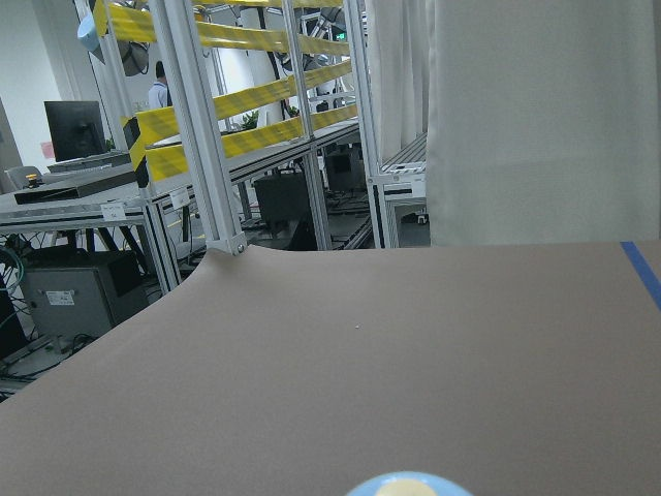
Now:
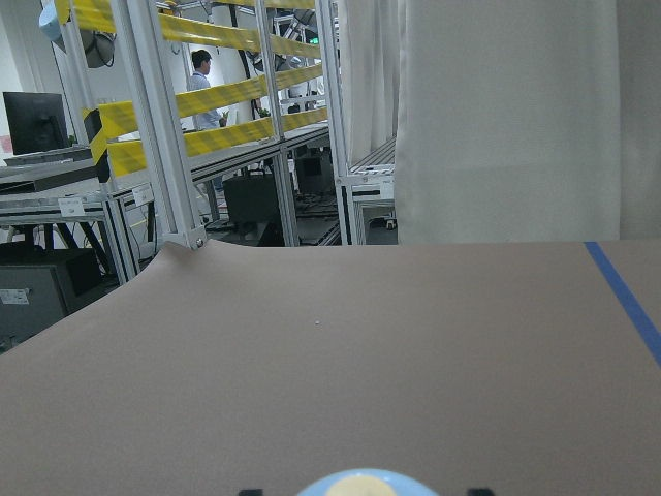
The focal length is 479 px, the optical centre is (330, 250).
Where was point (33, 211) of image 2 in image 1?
[77, 216]
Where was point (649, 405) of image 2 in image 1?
out of view
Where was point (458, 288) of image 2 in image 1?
[493, 292]
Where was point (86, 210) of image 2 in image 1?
[127, 214]
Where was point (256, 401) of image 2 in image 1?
[304, 403]
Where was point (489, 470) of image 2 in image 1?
[527, 471]
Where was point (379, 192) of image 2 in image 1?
[411, 191]
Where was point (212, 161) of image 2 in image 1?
[244, 163]
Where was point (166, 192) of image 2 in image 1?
[208, 201]
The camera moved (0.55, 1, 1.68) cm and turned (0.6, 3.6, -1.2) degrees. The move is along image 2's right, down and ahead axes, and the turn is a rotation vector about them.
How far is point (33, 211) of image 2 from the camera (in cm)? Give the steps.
Same point in image 1: (77, 216)
Lens distortion: small
Corrected for the turn = (77, 216) rotated by (-0.6, -3.6, 1.2) degrees = (38, 214)
Shift in x = 38 - 33 = 5 px, too small to triangulate
Estimated depth: about 145.0 cm
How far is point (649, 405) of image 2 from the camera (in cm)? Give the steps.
Same point in image 1: out of view, so can't triangulate
Estimated depth: about 22.2 cm
